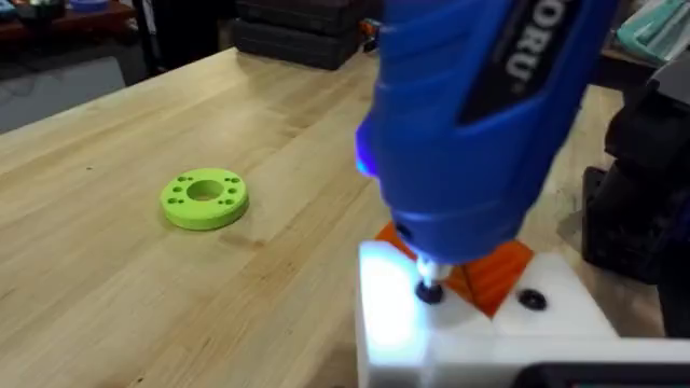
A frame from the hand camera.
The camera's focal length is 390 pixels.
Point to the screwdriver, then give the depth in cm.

column 473, row 119, 10 cm

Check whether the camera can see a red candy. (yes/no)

No

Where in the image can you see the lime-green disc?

column 205, row 199

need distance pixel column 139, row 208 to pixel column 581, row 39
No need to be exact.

~43 cm

